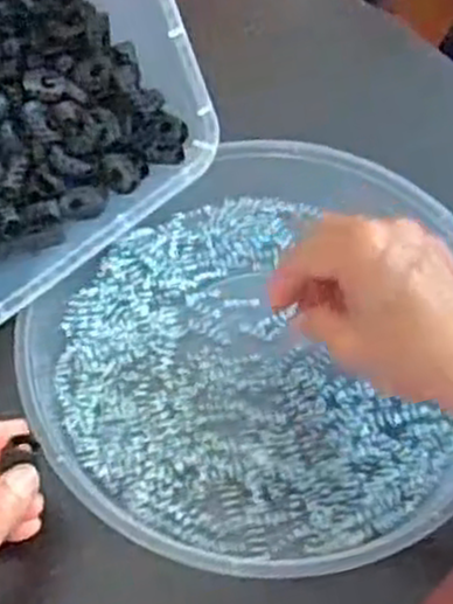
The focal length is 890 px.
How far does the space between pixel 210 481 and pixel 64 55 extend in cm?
23.0

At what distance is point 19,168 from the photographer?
1.512 ft

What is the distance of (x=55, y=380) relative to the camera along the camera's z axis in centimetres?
44.1

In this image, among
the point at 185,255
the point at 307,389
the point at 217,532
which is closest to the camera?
the point at 217,532

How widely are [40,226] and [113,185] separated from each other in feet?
0.144

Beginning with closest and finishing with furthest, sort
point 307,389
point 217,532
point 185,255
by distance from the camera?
1. point 217,532
2. point 307,389
3. point 185,255

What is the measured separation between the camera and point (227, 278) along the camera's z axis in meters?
0.480

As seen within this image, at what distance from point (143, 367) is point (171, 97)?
0.140 meters

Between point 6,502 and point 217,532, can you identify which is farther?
point 217,532

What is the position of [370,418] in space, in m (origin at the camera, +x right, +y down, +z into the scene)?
(0.071, 0.057, 0.436)

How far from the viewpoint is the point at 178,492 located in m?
0.412

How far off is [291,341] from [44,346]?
4.91 inches

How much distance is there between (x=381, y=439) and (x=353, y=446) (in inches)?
0.57

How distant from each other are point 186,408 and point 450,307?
0.466ft

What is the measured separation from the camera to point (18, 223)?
0.452 metres

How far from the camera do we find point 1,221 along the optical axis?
451mm

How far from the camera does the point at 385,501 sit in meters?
0.409

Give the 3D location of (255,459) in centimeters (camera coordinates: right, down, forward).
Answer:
(1.4, 7.5, 42.2)

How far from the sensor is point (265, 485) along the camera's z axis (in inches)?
16.36

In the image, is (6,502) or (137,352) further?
(137,352)

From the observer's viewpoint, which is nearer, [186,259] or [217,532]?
[217,532]

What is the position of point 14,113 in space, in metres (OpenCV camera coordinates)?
(-0.109, -0.097, 0.467)

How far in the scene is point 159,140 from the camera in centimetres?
47.1
